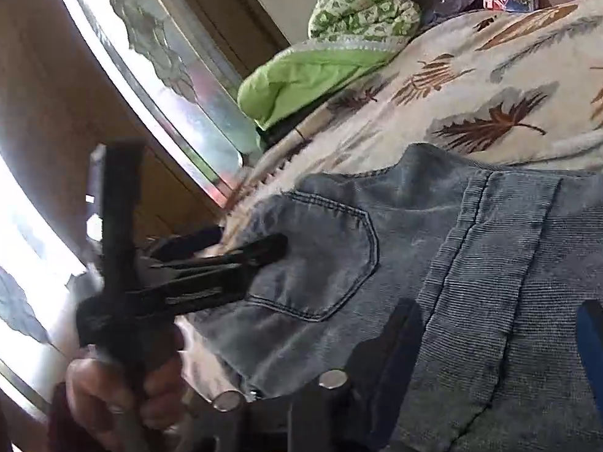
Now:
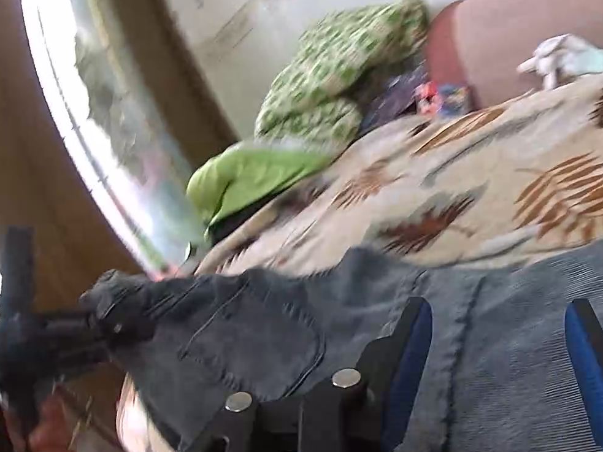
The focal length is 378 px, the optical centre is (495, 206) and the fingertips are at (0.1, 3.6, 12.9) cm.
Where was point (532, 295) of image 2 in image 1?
out of view
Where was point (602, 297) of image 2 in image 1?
out of view
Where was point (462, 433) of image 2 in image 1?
[527, 349]
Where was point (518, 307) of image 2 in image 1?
[600, 215]
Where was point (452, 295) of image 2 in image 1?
[527, 196]
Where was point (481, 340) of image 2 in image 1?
[557, 247]
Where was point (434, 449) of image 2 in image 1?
[492, 367]
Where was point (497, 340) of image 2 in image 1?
[575, 249]
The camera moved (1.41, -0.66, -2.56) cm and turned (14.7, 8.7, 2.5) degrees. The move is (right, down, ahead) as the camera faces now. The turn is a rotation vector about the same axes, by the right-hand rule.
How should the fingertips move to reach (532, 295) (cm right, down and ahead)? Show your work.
In image 1: out of view, so can't triangulate
Depth by eye ~ 22.0 cm
Right of the camera = (x - centre x) * depth / focal length = (532 - 495) * 22.0 / 378 = 2.2 cm
Down from the camera = (y - centre y) * depth / focal length = (295 - 206) * 22.0 / 378 = 5.2 cm
From the fingertips = (right, down, depth) - fingertips = (2.2, 5.2, 22.0) - (0.1, 3.6, 12.9) = (2.1, 1.6, 9.1) cm
If I closed now, would that point be between the fingertips? no
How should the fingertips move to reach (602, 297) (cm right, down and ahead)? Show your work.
In image 1: out of view, so can't triangulate
Depth by eye ~ 19.8 cm
Right of the camera ~ 5.9 cm
Down from the camera ~ 5.0 cm
From the fingertips = (right, down, depth) - fingertips = (5.9, 5.0, 19.8) - (0.1, 3.6, 12.9) = (5.8, 1.4, 6.9) cm
If I closed now, would that point be between the fingertips? no
